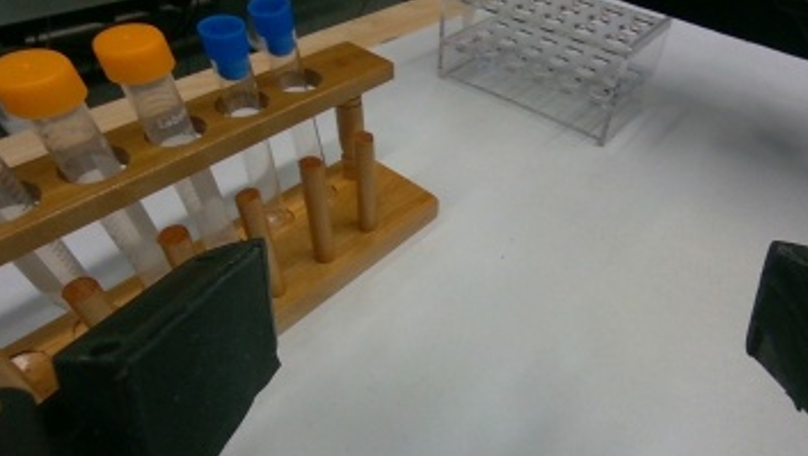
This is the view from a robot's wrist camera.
<question>From this photo, how wide is the blue cap at pixel <220, 28>? Reply in plain English.</question>
<answer>Just about 1.5 centimetres.</answer>
